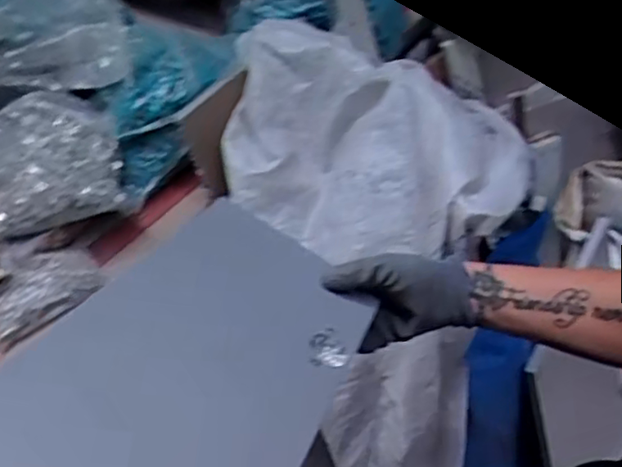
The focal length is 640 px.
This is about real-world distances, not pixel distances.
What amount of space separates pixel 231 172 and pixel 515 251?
1.400 feet

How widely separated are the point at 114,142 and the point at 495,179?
0.57m

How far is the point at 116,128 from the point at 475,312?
25.19 inches

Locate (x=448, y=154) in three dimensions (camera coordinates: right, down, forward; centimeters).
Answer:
(16.8, -9.7, 78.2)

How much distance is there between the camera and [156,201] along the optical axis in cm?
100.5

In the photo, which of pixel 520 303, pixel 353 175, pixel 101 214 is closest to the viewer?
pixel 520 303

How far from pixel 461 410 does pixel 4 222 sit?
723 mm

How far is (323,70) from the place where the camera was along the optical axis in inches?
33.53

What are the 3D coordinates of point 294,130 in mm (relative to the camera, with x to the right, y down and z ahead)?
(-24, -149, 927)

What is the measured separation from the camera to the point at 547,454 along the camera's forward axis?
101.0 centimetres

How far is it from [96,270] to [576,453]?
0.79m

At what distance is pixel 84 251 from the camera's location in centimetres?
97.6

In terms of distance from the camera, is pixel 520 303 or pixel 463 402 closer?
pixel 520 303

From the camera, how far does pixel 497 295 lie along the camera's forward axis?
1.942ft

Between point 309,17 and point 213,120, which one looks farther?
point 309,17

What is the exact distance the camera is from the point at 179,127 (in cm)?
95.9

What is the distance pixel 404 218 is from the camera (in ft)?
2.77

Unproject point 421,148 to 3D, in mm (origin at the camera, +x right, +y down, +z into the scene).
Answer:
(139, -107, 808)

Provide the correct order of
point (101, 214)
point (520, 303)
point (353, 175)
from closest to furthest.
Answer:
point (520, 303) < point (353, 175) < point (101, 214)

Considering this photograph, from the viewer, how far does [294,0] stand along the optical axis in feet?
3.35

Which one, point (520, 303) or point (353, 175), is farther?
point (353, 175)

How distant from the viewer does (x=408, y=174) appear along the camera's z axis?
835 millimetres

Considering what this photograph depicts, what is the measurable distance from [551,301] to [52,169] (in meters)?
0.73
